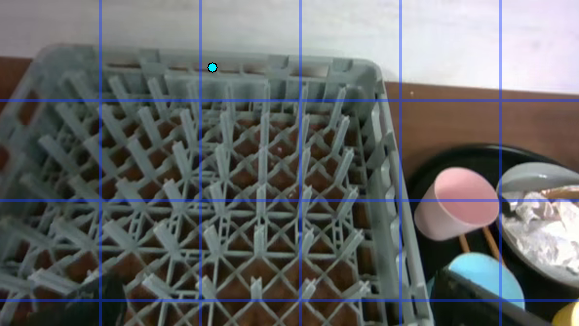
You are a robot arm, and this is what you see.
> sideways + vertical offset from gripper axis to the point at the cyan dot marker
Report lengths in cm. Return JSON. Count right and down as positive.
{"right_cm": -10.5, "down_cm": -0.8}
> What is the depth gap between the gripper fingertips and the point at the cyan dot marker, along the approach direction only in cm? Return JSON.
{"value_cm": 43.6}
